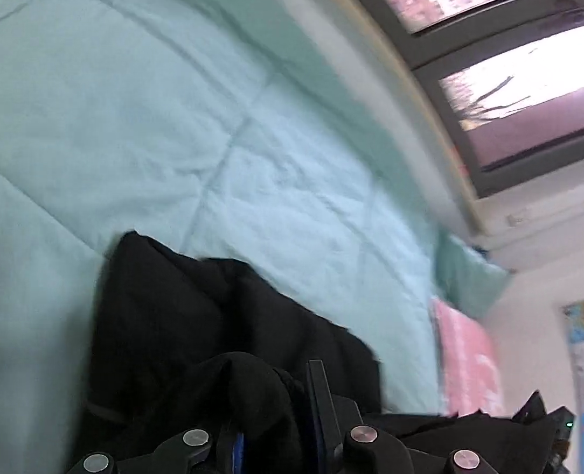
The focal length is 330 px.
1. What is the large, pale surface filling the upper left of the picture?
It is a mint-green quilted cover, seemingly spread over a bed.
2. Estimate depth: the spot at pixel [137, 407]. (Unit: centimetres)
21.8
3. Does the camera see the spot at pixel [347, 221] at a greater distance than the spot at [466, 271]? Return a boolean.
false
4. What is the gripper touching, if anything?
It appears to be touching a piece of black fabric.
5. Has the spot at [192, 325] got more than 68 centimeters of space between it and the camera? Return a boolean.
false
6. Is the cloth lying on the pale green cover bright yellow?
No, the cloth on the pale green cover is black.
